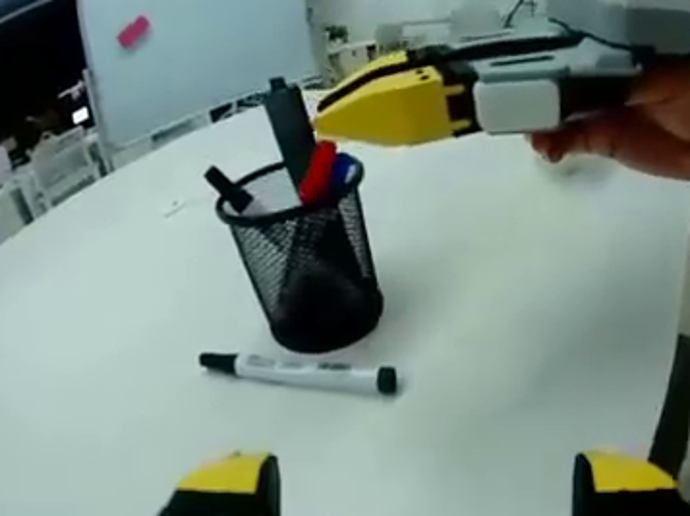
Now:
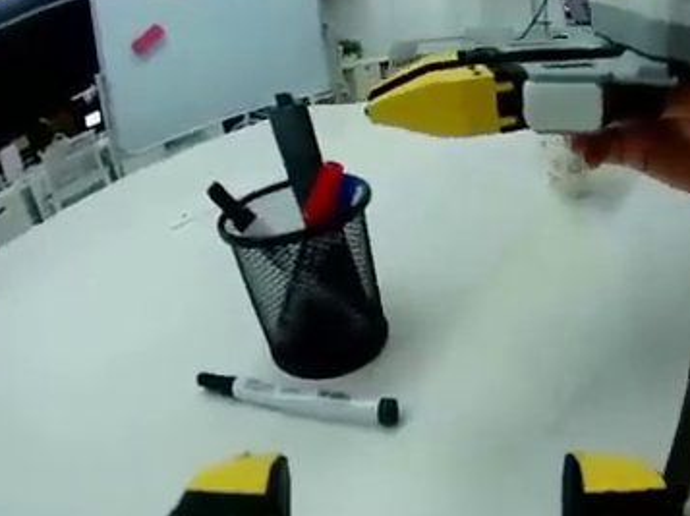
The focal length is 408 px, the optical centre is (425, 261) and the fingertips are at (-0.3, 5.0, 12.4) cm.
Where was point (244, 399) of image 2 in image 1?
[246, 375]
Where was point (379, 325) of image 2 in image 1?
[375, 298]
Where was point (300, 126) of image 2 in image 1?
[293, 108]
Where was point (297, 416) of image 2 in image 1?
[298, 389]
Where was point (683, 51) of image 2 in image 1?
[644, 35]
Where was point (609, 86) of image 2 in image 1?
[566, 80]
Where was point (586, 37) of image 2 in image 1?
[543, 25]
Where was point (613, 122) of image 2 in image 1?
[574, 115]
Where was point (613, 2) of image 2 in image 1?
out of view
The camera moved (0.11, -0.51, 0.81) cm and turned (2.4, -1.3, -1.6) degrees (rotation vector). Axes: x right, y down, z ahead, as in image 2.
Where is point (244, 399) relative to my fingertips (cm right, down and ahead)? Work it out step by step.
Same point in image 1: (246, 375)
Lens distortion: too large to triangulate
Depth ≈ 21.3 cm
Right of the camera ≈ -10.6 cm
Down from the camera ≈ 8.1 cm
Offset = (right, down, depth) − fingertips = (-10.6, 8.1, 21.3) − (-0.3, 5.0, 12.4) = (-10.3, 3.1, 8.9) cm
Would the fingertips close on that exact spot? no
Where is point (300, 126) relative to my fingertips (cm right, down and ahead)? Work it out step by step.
Same point in image 1: (293, 108)
Lens distortion: too large to triangulate
Depth ≈ 19.4 cm
Right of the camera ≈ -6.4 cm
Down from the camera ≈ -6.9 cm
Offset = (right, down, depth) − fingertips = (-6.4, -6.9, 19.4) − (-0.3, 5.0, 12.4) = (-6.1, -11.9, 7.0) cm
Would the fingertips close on that exact spot? no
